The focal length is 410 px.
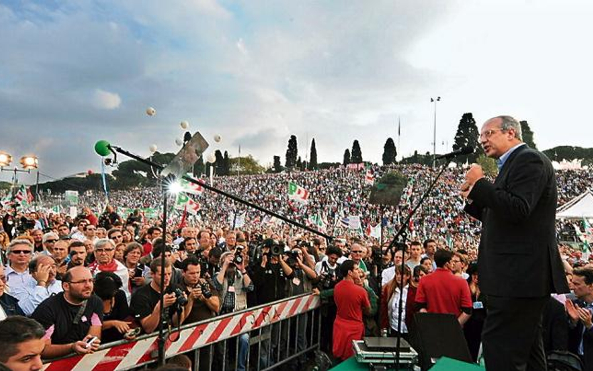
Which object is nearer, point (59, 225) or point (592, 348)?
point (592, 348)

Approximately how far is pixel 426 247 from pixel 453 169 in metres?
50.0

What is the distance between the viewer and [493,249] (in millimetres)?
2311

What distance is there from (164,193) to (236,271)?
2789 millimetres

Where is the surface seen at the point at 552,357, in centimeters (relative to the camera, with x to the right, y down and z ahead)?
(209, 141, 335)

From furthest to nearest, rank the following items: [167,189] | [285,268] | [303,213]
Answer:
[303,213] → [285,268] → [167,189]

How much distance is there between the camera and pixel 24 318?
2.39 metres

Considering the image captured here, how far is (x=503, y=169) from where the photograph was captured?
2.41 meters

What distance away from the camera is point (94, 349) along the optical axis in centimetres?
301

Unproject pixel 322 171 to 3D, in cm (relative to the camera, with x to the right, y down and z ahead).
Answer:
(384, -204, 6069)

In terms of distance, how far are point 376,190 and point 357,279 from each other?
137 centimetres

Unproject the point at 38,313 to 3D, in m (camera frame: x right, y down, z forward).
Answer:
(-2.07, 1.02, 3.29)

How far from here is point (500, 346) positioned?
222cm

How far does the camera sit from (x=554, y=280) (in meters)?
2.24

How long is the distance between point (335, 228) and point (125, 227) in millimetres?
15374

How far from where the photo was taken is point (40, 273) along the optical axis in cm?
432

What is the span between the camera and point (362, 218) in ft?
108

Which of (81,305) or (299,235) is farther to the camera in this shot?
(299,235)

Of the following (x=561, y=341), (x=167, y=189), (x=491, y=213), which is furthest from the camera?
(x=561, y=341)

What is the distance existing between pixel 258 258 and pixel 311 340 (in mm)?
1538

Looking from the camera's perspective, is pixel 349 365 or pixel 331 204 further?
pixel 331 204

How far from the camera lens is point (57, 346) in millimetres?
3023

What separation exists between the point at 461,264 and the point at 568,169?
60.9m
